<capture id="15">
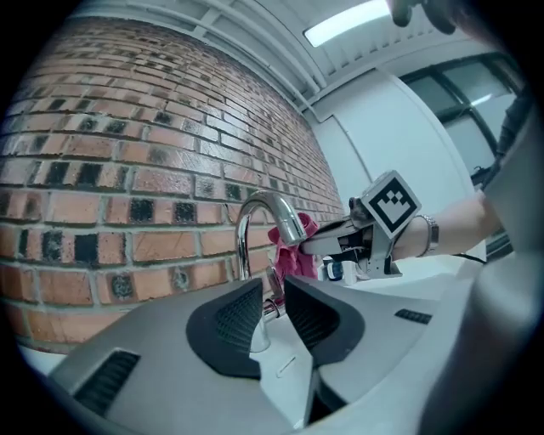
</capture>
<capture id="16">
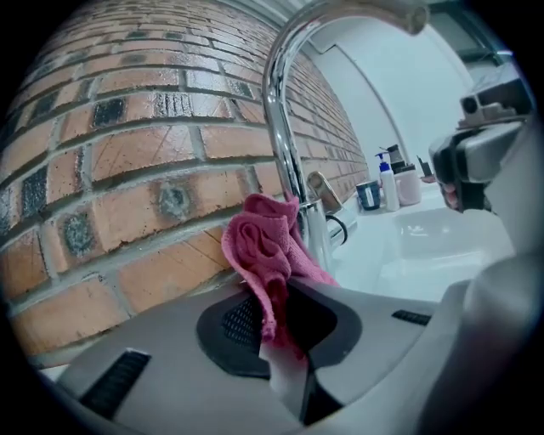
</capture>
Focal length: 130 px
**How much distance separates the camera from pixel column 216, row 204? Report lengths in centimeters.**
13.2

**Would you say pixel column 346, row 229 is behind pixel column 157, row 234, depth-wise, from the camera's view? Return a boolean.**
true

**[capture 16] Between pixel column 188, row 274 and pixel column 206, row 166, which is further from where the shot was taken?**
pixel column 206, row 166

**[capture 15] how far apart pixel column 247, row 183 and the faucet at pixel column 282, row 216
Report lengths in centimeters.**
28.1

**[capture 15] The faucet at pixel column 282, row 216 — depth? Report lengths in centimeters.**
12.0

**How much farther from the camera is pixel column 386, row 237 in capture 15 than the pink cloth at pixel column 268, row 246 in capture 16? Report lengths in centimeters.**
4.1

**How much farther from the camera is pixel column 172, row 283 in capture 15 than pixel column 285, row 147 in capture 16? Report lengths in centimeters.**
6.7

